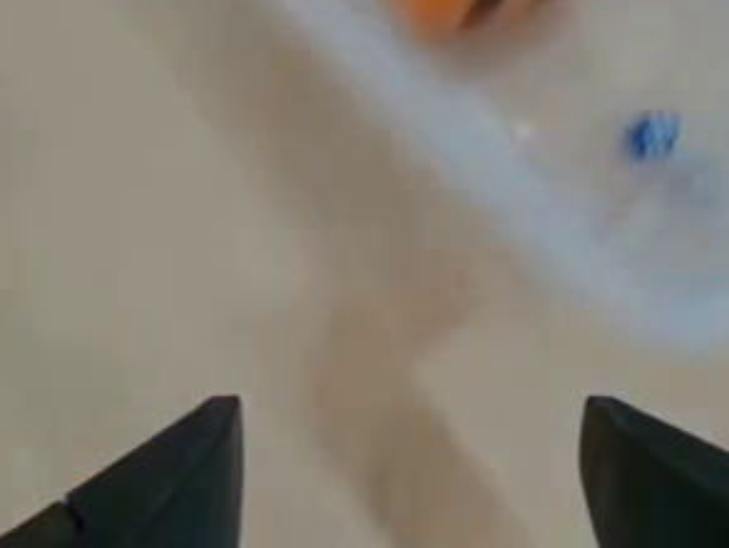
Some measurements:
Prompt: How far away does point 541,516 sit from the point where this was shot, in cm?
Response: Approx. 33.0 cm.

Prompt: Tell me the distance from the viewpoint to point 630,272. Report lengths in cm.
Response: Approx. 33.4 cm.

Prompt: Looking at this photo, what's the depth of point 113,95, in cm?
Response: Approx. 33.7 cm.

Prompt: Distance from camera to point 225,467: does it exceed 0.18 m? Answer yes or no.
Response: No.

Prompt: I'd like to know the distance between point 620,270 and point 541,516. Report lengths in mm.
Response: Approx. 106 mm.

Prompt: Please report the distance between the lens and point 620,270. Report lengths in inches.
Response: Approx. 13.2 in.

